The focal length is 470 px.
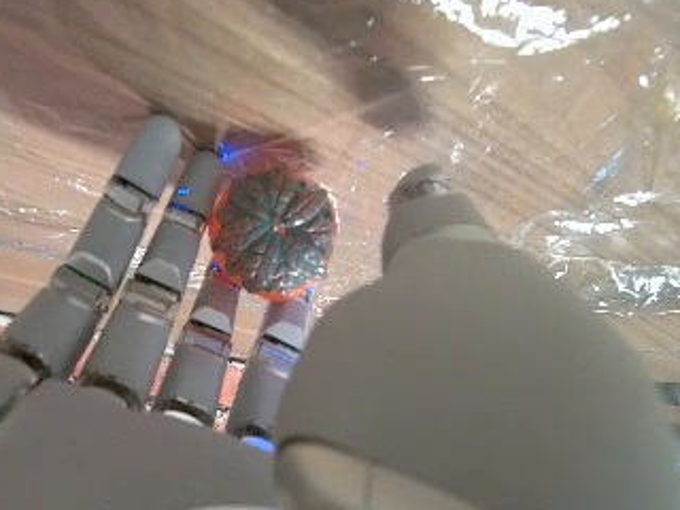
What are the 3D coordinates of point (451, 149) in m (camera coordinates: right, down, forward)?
(0.032, -0.030, 0.166)

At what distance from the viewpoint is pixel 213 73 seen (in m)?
0.126

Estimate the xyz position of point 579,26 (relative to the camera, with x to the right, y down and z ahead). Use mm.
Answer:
(48, -44, 122)

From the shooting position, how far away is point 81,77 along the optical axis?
12.4 centimetres

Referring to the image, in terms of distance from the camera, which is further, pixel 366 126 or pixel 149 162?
pixel 366 126

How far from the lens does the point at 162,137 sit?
130 mm

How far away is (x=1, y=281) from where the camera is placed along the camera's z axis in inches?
12.76

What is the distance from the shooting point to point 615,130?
0.160 m

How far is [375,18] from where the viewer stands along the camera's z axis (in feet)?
0.374

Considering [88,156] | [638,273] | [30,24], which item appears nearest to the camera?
[30,24]

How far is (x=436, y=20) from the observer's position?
0.382ft

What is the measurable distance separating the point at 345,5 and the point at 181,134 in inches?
2.32

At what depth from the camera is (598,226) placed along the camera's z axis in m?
0.224

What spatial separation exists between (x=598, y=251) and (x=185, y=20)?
0.695 ft

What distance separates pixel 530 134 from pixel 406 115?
0.038m

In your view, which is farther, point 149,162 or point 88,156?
point 88,156
